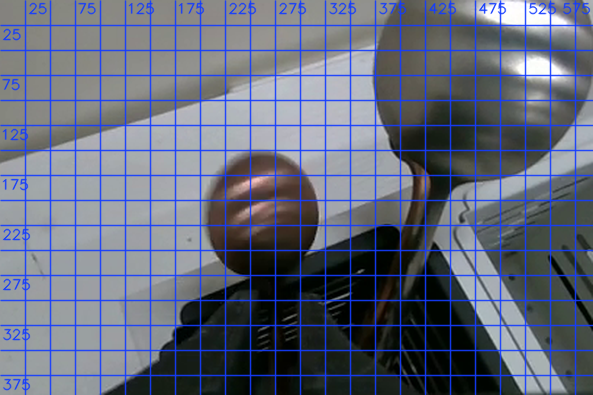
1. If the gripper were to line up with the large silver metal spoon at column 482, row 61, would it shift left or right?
right
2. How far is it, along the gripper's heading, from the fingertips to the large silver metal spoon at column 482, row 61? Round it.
about 3 cm
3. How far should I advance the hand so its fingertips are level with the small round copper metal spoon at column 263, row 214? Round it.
about 1 cm
